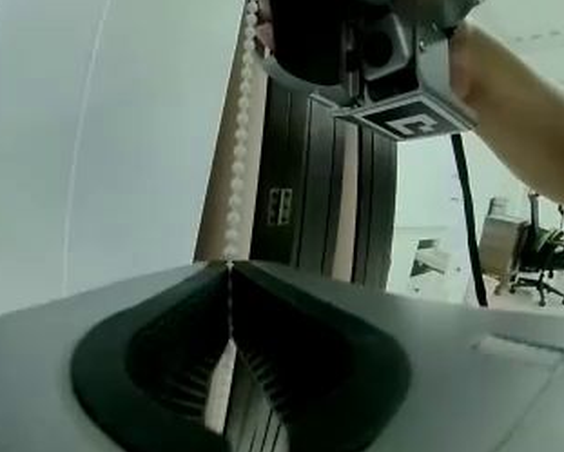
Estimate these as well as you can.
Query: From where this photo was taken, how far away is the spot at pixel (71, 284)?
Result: 9.1 inches
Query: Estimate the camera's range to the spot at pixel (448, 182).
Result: 91.0 inches
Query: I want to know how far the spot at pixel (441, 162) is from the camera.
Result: 89.3 inches
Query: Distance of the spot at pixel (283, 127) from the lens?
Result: 14.7 inches
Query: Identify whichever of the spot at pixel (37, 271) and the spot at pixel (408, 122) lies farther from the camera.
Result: the spot at pixel (37, 271)
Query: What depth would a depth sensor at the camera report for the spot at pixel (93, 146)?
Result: 7.9 inches
